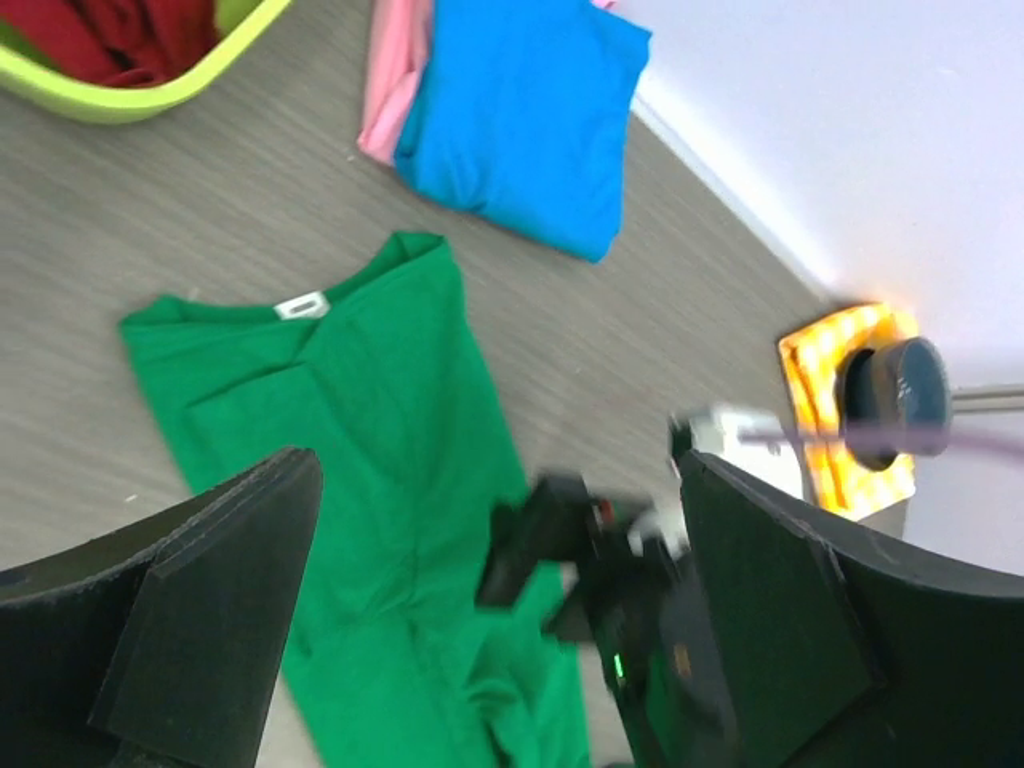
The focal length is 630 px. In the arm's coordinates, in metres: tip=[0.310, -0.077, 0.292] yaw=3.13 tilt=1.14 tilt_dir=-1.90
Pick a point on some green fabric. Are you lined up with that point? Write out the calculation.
Green fabric: pixel (404, 676)
Going straight down, the gripper lands at: (240, 477)
Gap right in the image ≈ 0.109 m
Gap up in the image ≈ -0.129 m
Image right, in the arm's axes = (cos(yaw), sin(yaw)) = (cos(3.13), sin(3.13)) = (-1.000, 0.012)
Image up, in the arm's axes = (-sin(yaw), cos(yaw)) = (-0.012, -1.000)
Move = gap right · image right + gap up · image up = 0.109 · (-1.000, 0.012) + (-0.129) · (-0.012, -1.000) = (-0.107, 0.130) m
New position = tip + move = (0.310, -0.077) + (-0.107, 0.130) = (0.203, 0.053) m
Length of the move = √((-0.107)² + 0.130²) = 0.168 m
Lined up (within 0.02 m)? 0.168 ≥ 0.02, so no
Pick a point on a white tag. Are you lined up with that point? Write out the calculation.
White tag: pixel (311, 304)
Going straight down, the gripper lands at: (240, 477)
Gap right in the image ≈ 0.036 m
Gap up in the image ≈ 0.111 m
Image right, in the arm's axes = (cos(yaw), sin(yaw)) = (cos(3.13), sin(3.13)) = (-1.000, 0.012)
Image up, in the arm's axes = (-sin(yaw), cos(yaw)) = (-0.012, -1.000)
Move = gap right · image right + gap up · image up = 0.036 · (-1.000, 0.012) + 0.111 · (-0.012, -1.000) = (-0.037, -0.111) m
New position = tip + move = (0.310, -0.077) + (-0.037, -0.111) = (0.273, -0.188) m
Length of the move = √((-0.037)² + (-0.111)²) = 0.117 m
Lined up (within 0.02 m)? 0.117 ≥ 0.02, so no
